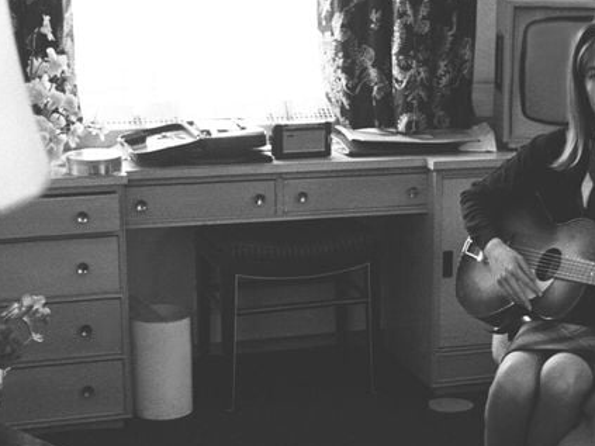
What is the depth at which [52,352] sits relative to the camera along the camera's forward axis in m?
3.67

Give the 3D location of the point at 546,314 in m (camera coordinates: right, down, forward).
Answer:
(0.56, 0.21, 3.02)

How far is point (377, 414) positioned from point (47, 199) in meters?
1.08

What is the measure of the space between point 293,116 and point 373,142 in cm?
44

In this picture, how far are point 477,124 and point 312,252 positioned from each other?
788 millimetres

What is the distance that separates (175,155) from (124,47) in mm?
547

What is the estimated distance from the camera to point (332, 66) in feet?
13.6

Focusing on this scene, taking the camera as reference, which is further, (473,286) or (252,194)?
(252,194)

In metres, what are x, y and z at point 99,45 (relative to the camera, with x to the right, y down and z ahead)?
(-0.58, -0.52, 4.09)

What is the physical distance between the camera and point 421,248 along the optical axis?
398 cm

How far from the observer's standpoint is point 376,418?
380cm

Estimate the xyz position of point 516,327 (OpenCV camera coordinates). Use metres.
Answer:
(0.51, 0.24, 3.11)

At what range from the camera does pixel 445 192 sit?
152 inches

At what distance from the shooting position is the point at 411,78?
4.07m

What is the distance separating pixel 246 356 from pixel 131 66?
97cm

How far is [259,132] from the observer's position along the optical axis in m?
3.83

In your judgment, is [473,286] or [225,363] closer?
[473,286]

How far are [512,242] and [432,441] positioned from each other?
0.75m

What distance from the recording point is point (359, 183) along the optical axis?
152 inches

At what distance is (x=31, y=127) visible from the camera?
111 cm
